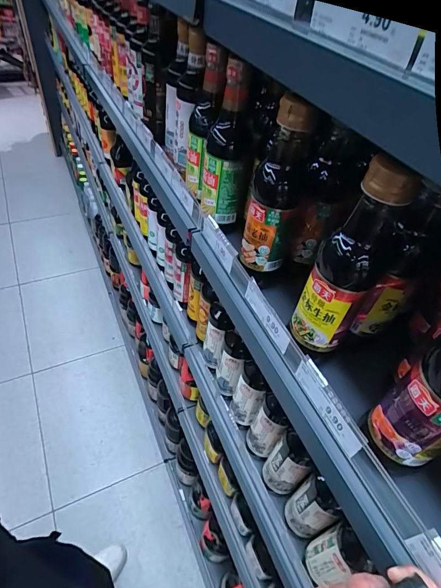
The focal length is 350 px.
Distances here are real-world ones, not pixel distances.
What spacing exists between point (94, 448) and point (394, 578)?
4.643 feet

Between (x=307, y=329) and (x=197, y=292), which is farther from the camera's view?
(x=197, y=292)

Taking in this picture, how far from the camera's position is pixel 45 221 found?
253.2cm

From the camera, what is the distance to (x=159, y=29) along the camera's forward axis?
683 mm

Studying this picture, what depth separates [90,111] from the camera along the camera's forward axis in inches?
63.06

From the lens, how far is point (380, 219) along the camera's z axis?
29.2 cm

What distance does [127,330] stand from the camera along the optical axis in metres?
1.715

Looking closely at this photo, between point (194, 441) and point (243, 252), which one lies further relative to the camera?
point (194, 441)

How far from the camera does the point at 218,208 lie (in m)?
0.545

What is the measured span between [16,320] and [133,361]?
732mm

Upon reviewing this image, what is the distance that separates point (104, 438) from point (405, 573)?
1.431 m

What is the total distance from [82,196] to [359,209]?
238.7 cm

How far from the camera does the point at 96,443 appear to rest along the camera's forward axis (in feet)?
4.840

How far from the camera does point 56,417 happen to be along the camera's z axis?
153.9 cm

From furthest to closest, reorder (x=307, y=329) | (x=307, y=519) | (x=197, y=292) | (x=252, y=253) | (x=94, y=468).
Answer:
(x=94, y=468) > (x=197, y=292) > (x=307, y=519) > (x=252, y=253) > (x=307, y=329)

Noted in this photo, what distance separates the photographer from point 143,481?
1367 mm

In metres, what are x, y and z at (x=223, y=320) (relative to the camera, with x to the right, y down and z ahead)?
(0.006, 0.048, 0.651)

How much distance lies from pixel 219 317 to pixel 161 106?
44.8 centimetres

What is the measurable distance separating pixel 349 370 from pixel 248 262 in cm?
18.5

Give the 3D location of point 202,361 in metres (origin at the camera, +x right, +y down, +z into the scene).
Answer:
(-0.038, 0.145, 0.766)

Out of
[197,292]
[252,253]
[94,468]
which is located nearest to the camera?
[252,253]

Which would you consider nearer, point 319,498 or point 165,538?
point 319,498

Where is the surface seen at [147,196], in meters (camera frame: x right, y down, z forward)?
(-0.195, -0.259, 0.944)
